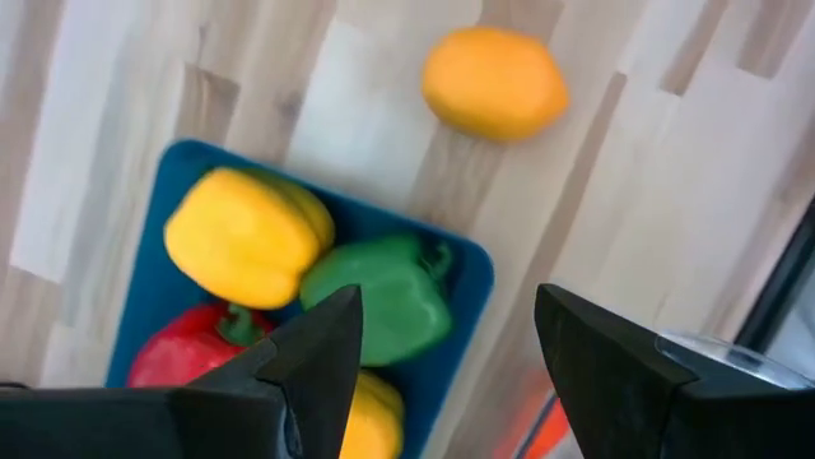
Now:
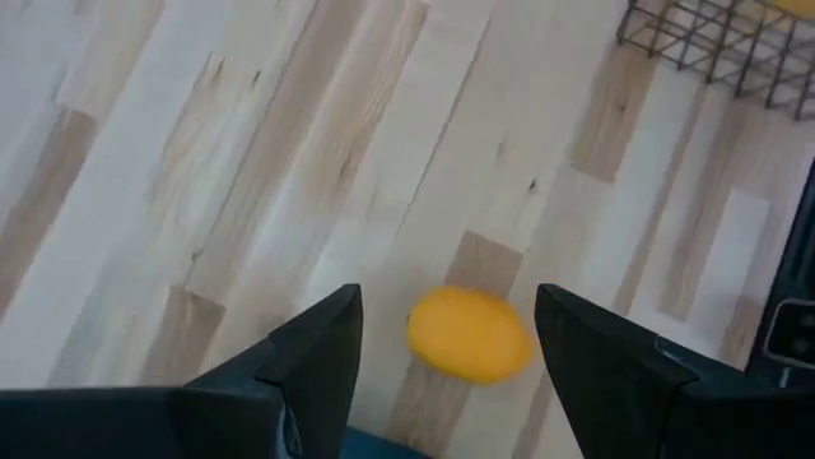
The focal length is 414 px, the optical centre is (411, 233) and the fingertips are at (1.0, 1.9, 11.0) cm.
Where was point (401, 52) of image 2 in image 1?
out of view
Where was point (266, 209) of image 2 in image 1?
out of view
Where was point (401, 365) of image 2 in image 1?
[423, 137]
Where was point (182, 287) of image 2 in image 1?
[196, 65]
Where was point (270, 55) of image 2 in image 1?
out of view
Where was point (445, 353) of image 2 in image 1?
[469, 101]
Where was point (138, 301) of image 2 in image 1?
[155, 83]
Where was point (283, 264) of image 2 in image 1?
[293, 28]
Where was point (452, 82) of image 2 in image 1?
out of view
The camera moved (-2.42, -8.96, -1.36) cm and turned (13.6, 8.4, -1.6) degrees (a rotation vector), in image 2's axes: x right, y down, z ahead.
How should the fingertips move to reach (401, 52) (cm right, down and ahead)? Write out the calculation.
In image 1: out of view, so can't triangulate
Estimated depth: about 30.5 cm
Right of the camera = (x - centre x) * depth / focal length = (401 - 411) * 30.5 / 414 = -0.7 cm
Down from the camera = (y - centre y) * depth / focal length = (52 - 233) * 30.5 / 414 = -13.3 cm
Offset = (right, down, depth) - fingertips = (-0.7, -13.3, 30.5) - (1.0, 1.9, 11.0) = (-1.7, -15.2, 19.5) cm
Between the fingers? no
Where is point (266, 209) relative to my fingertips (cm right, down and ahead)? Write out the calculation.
In image 1: out of view, so can't triangulate
Estimated depth: about 29.0 cm
Right of the camera = (x - centre x) * depth / focal length = (266 - 411) * 29.0 / 414 = -10.2 cm
Down from the camera = (y - centre y) * depth / focal length = (209 - 233) * 29.0 / 414 = -1.7 cm
Offset = (right, down, depth) - fingertips = (-10.2, -1.7, 29.0) - (1.0, 1.9, 11.0) = (-11.2, -3.6, 18.0) cm
Between the fingers? no
